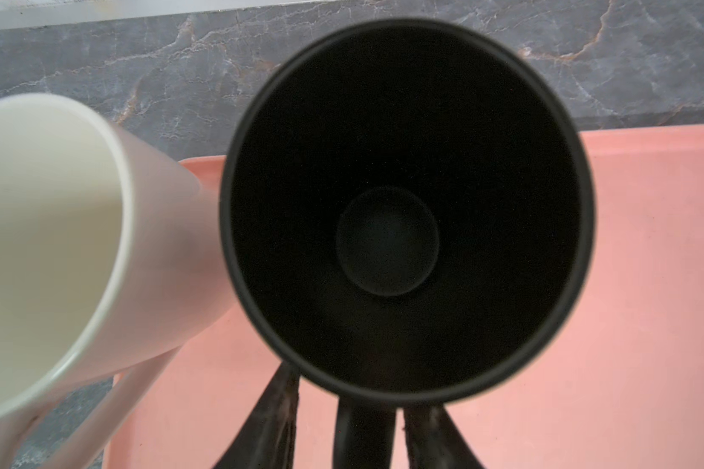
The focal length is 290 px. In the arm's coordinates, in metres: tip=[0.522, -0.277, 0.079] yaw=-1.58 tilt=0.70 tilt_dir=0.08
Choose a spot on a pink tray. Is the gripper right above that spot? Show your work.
Pink tray: pixel (634, 395)
Where the gripper would land: (347, 375)
Gap right in the image ≈ 0.137 m
Gap up in the image ≈ -0.024 m
Image right, in the arm's axes = (cos(yaw), sin(yaw)) = (cos(-1.58), sin(-1.58)) = (-0.009, -1.000)
Image up, in the arm's axes = (-sin(yaw), cos(yaw)) = (1.000, -0.009)
Move = gap right × image right + gap up × image up = 0.137 × (-0.009, -1.000) + (-0.024) × (1.000, -0.009) = (-0.025, -0.137) m
Goal = tip + move = (0.522, -0.277) + (-0.025, -0.137) = (0.497, -0.414) m
Length of the move = √((-0.025)² + (-0.137)²) = 0.139 m
Lined up (within 0.02 m)? 0.139 ≥ 0.02, so no
